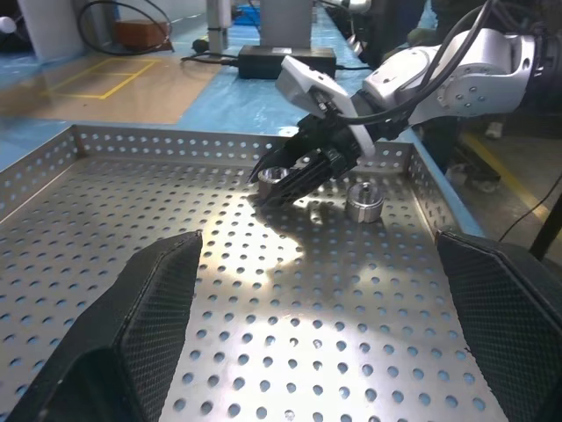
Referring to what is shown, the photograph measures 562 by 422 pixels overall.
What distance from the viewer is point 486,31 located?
27.1 centimetres

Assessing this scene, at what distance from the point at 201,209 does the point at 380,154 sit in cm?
20.9

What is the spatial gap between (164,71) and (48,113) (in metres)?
0.307

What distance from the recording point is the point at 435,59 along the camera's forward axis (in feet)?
0.910

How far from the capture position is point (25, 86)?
0.651 metres

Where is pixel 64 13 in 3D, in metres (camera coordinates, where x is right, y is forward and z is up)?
(-0.511, 0.811, 0.485)

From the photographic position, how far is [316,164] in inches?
12.40

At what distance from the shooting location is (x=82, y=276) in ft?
0.849

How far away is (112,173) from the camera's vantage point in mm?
392

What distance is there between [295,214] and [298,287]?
9.4 cm

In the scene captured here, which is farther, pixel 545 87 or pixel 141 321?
pixel 545 87

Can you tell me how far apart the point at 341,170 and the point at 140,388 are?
0.896ft

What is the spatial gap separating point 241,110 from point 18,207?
0.351 m

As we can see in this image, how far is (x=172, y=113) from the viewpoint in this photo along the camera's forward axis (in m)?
0.554

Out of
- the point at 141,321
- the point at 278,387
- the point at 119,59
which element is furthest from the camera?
the point at 119,59

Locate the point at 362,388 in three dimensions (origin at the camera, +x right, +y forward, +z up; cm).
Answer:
(4.6, 19.0, -9.5)

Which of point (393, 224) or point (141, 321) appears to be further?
point (393, 224)

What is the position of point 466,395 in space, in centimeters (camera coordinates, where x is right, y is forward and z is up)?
(10.2, 18.5, -9.7)

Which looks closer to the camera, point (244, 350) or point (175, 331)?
point (175, 331)

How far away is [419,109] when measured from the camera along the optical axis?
318 millimetres

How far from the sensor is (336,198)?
13.92 inches

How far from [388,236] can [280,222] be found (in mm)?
97

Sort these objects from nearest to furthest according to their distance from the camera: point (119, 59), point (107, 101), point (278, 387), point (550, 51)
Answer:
point (278, 387) < point (550, 51) < point (107, 101) < point (119, 59)
